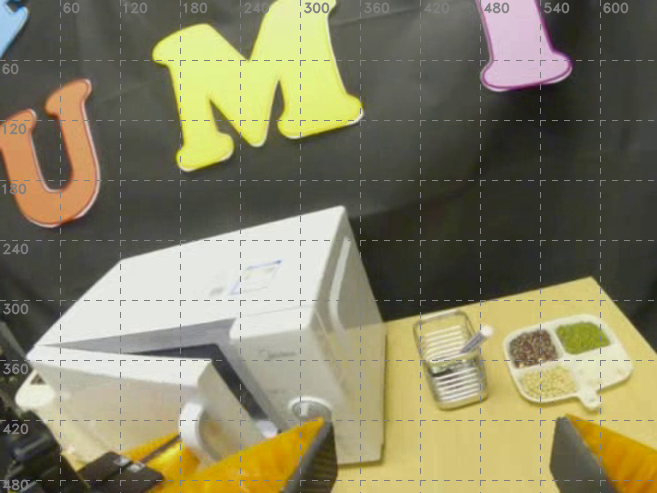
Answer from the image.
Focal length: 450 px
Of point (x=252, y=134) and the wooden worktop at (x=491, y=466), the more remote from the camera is point (x=252, y=134).
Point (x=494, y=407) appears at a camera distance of 481 millimeters.
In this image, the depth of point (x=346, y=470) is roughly 466 millimeters.
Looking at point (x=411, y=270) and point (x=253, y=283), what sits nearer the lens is point (x=253, y=283).
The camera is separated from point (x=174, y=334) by 431 millimeters.
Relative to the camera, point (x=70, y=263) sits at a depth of 916 millimeters.
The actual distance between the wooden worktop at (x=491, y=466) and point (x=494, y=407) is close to 99 millimeters.
